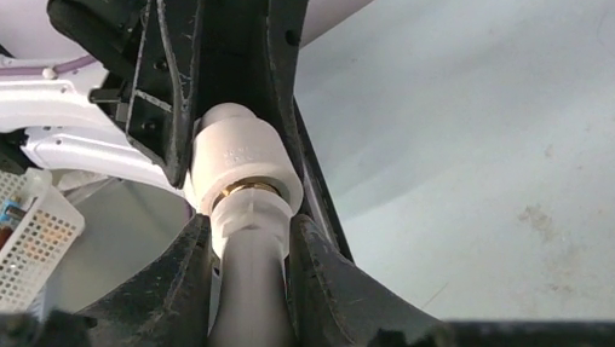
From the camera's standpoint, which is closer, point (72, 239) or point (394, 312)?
point (394, 312)

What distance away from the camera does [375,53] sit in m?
0.672

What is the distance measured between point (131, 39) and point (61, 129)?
0.736 feet

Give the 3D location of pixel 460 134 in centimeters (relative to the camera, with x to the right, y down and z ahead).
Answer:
(15.4, -4.0, 54.8)

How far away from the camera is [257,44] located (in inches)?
9.81

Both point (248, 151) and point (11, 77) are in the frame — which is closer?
point (248, 151)

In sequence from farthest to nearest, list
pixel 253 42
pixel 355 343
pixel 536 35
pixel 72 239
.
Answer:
1. pixel 72 239
2. pixel 536 35
3. pixel 253 42
4. pixel 355 343

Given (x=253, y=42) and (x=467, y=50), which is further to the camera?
(x=467, y=50)

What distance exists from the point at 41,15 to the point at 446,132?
539mm

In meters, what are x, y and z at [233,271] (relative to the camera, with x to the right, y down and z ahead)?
(-0.018, 0.023, 0.124)

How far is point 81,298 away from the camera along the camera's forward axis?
721mm

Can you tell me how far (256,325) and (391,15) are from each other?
0.647m

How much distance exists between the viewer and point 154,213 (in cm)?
73.5

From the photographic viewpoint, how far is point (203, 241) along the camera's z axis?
122 mm

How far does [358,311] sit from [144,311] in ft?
0.110

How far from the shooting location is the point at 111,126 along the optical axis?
42.5cm

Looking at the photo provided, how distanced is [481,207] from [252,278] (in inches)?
16.22

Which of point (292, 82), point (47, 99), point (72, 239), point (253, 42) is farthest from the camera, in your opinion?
point (72, 239)

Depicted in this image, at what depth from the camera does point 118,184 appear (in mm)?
821

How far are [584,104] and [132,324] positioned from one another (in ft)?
1.681

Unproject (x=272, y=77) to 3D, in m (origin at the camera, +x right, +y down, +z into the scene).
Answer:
(-0.015, -0.041, 0.223)

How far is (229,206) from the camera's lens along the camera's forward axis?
0.152 metres

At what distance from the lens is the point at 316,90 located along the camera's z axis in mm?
693
